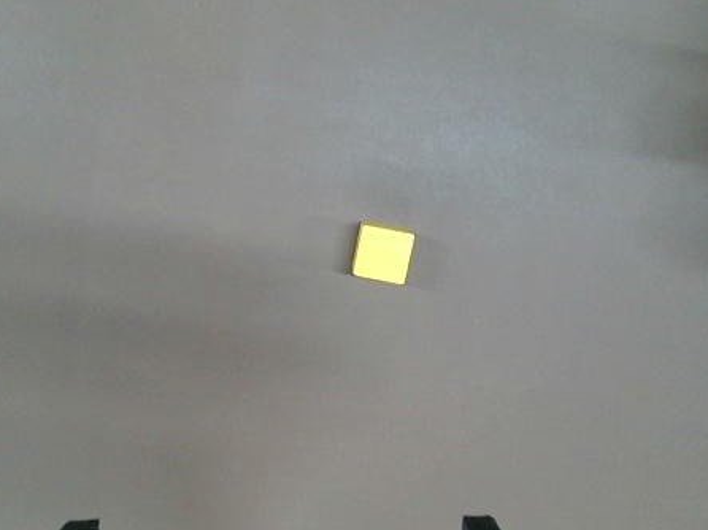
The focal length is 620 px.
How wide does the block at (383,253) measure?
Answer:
It's about 5.4 cm across.
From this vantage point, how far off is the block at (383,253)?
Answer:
57.9 cm or so.
